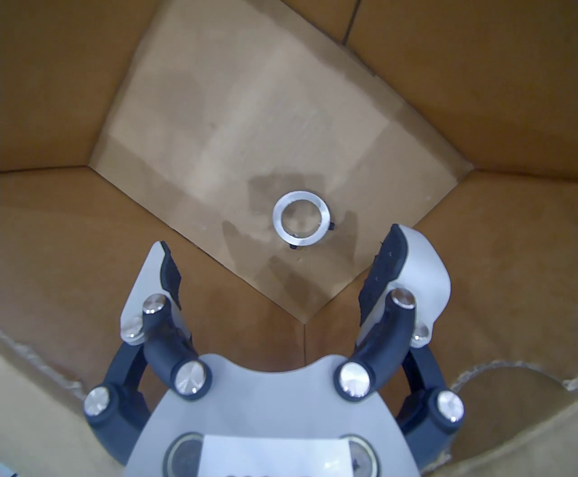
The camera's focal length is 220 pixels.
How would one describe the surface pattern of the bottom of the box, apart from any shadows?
It is plain brown, without any bold printed pattern.

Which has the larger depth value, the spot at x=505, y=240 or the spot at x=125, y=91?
The spot at x=125, y=91.

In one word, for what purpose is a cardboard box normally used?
Storage

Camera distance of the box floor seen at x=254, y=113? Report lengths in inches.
7.1 inches.

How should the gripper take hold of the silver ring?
It should close its two fingers gently around opposite sides of the ring's outer edge.

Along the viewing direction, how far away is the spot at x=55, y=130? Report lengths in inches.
6.3 inches.

